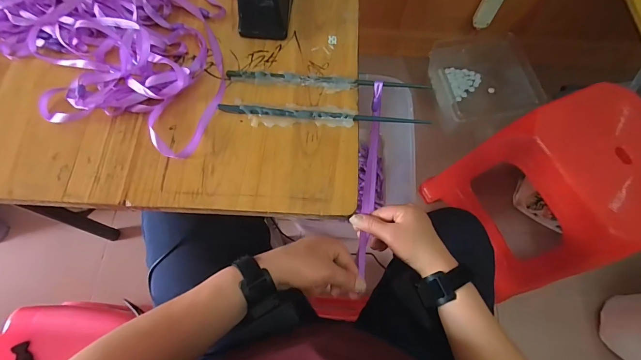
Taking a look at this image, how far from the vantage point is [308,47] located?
1.377 feet

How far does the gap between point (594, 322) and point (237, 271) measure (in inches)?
45.77

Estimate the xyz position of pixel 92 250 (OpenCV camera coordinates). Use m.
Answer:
(-0.717, 0.221, 1.049)

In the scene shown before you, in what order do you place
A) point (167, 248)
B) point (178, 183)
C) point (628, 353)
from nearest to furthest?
point (178, 183) → point (167, 248) → point (628, 353)

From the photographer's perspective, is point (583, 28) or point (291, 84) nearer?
point (291, 84)

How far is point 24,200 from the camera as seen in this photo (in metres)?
0.346

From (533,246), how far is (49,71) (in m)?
1.277

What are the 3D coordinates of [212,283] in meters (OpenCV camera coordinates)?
(-0.117, 0.112, 0.363)

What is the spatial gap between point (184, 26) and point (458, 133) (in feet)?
3.469

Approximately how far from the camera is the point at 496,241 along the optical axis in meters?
0.878

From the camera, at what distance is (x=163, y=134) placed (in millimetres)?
364

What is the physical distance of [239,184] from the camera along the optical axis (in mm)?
348

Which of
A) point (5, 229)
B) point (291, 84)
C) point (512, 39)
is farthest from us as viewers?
point (512, 39)

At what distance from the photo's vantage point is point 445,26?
120.4cm

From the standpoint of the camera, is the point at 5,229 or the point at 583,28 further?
the point at 583,28

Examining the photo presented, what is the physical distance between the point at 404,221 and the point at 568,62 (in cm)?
145.1

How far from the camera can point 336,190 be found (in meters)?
0.349

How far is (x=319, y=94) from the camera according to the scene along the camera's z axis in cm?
39.4

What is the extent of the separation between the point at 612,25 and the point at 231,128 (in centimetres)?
153.2

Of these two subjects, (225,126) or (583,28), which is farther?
(583,28)

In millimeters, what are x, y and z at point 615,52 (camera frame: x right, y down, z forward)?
(1107, -479, 1256)

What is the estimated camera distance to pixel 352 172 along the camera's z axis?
35.8 centimetres

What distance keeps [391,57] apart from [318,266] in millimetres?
1148
